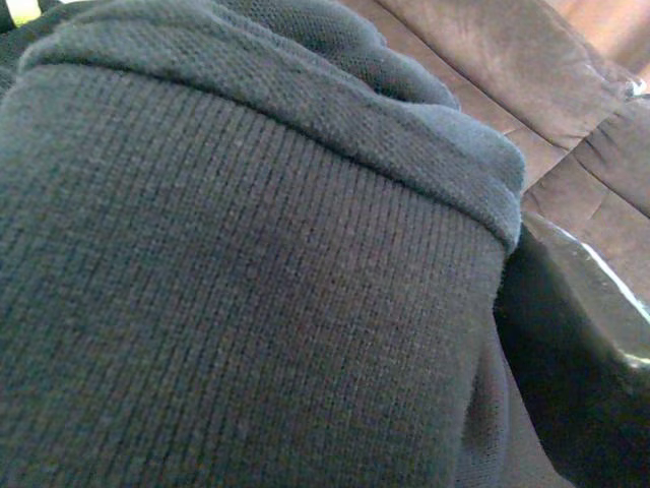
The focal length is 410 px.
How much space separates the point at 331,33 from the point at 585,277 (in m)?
0.059

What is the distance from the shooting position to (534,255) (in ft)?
0.224

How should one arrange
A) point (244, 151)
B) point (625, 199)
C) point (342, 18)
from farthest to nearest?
point (625, 199) → point (342, 18) → point (244, 151)

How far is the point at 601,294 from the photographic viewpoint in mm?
61

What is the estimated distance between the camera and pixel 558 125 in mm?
804

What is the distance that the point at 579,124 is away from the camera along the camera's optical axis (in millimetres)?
796

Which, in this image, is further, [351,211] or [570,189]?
[570,189]

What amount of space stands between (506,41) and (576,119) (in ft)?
0.686

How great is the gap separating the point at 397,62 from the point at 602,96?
3.000ft

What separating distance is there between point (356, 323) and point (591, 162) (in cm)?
91.1

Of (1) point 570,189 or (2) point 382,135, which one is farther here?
(1) point 570,189

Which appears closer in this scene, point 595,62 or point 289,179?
point 289,179

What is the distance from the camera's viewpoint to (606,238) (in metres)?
0.754

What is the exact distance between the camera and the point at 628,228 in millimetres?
747

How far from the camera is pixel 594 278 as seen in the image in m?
0.064

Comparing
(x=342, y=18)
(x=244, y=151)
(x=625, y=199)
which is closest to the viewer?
(x=244, y=151)

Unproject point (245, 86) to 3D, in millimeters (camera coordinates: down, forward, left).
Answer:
(-20, 54, 10)

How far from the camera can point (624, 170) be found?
76.4cm

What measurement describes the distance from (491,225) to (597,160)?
0.895m

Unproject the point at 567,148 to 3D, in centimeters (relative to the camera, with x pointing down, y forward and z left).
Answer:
(-17.8, 80.8, -47.6)

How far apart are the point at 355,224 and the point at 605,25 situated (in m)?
1.186

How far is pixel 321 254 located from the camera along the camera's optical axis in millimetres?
56

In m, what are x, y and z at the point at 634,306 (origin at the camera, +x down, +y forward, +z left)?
(0.010, 0.060, -0.045)
